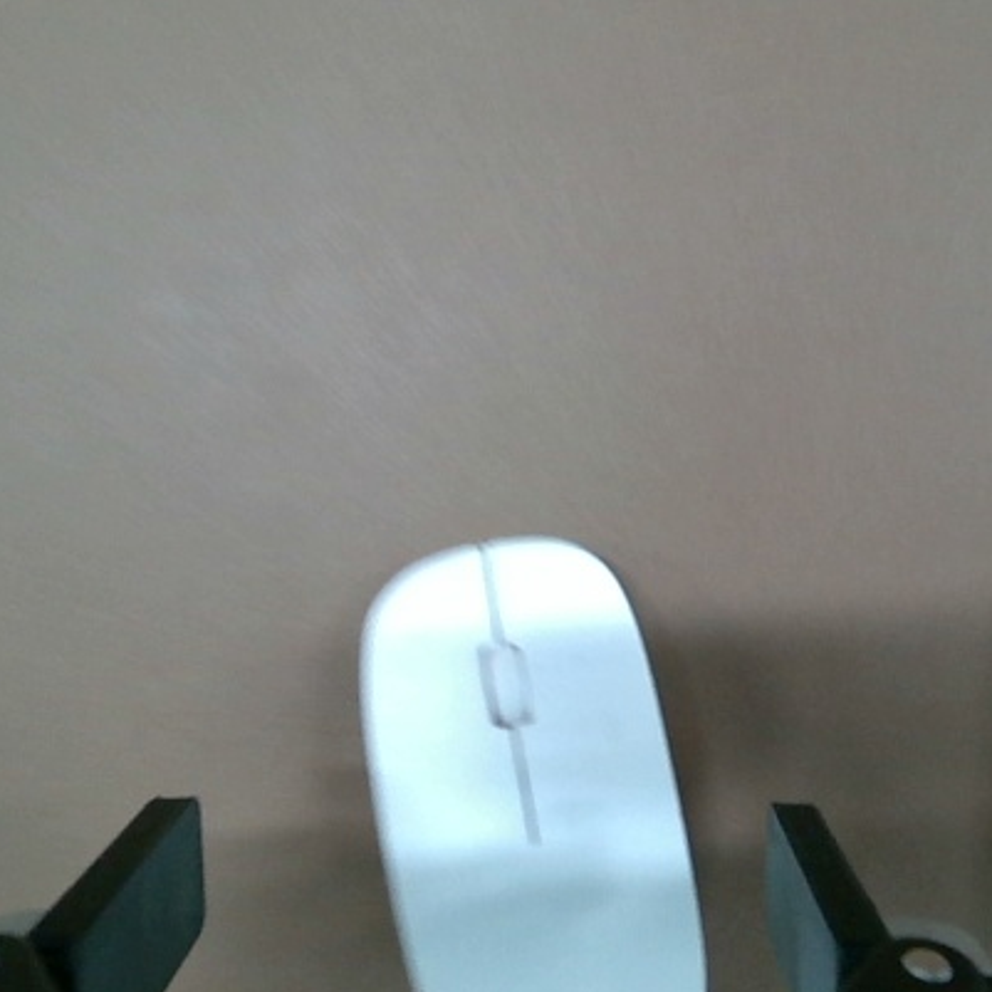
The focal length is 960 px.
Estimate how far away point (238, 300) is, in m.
0.206
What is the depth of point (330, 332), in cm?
20.6
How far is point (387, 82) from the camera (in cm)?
20.7
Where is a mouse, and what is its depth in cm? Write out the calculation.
Pixel: (535, 854)
Edge pixels: (377, 830), (674, 776)
Apparent size = √((674 − 377)² + (830 − 776)²) = 302 px
Real size ≈ 6.0 cm
Depth = focal length × real size / apparent size = 960 × 6.0 / 302 = 19.1 cm
